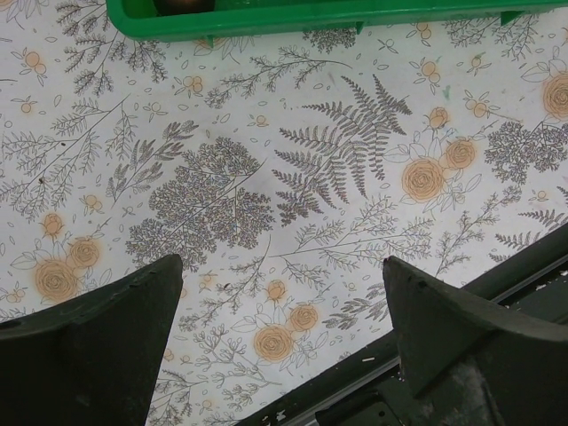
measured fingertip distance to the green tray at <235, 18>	18.6 cm
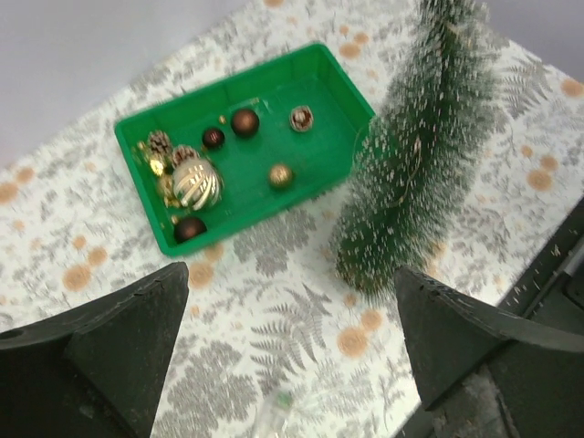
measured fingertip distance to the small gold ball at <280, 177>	40.0 cm
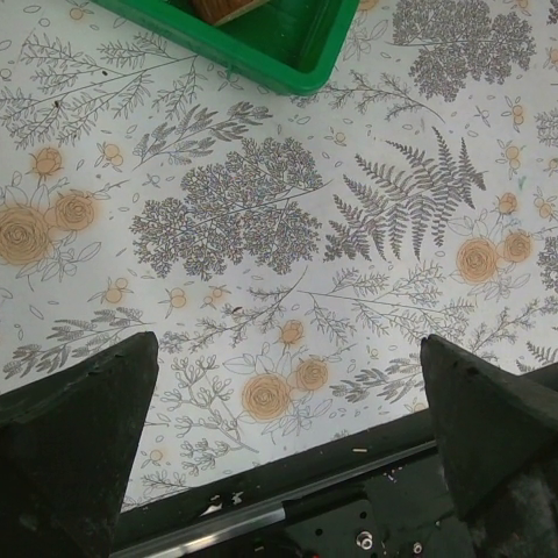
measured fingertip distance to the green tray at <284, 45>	27.9 cm
